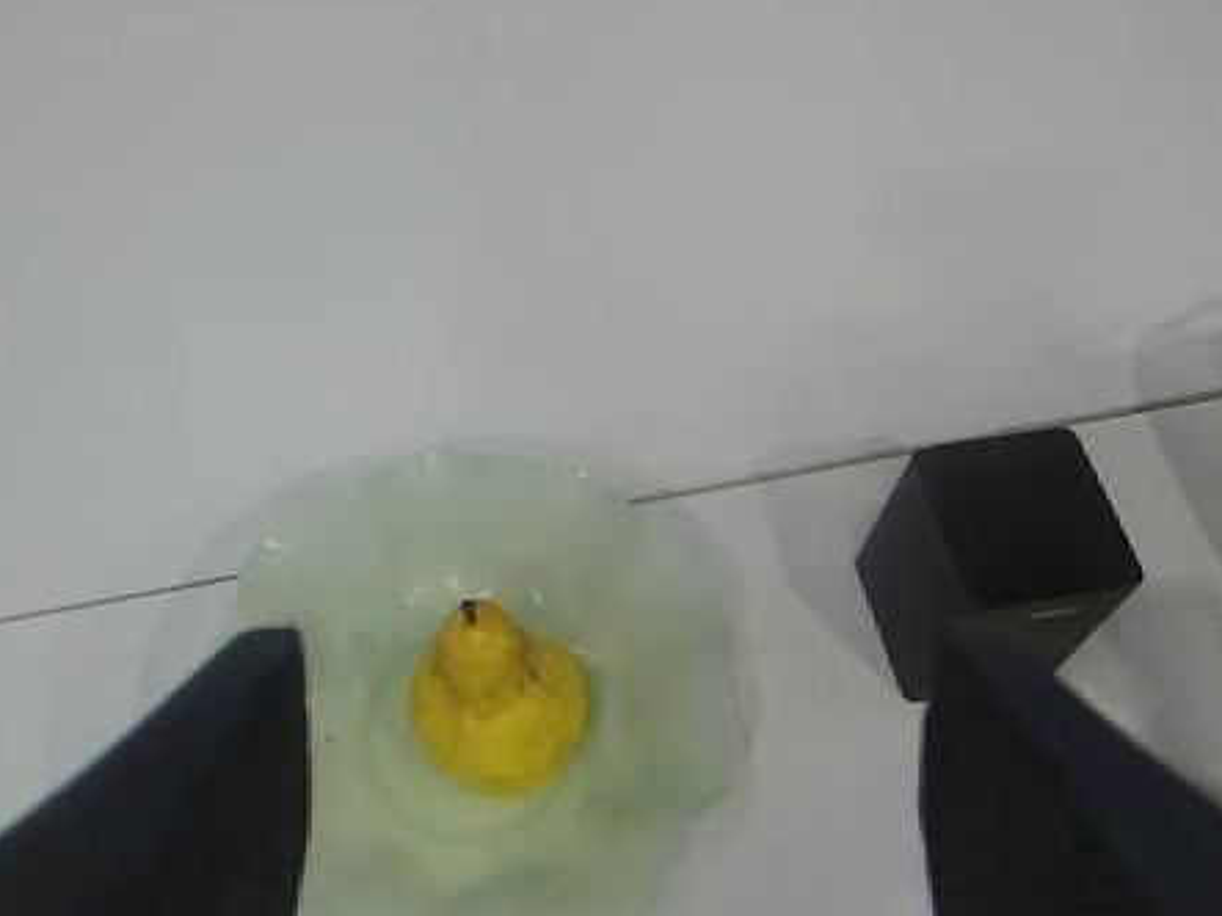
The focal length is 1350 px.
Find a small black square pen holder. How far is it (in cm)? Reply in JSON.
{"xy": [997, 533], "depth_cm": 54.8}
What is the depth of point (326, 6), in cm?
83.5
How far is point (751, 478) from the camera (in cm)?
67.3
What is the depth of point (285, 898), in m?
0.112
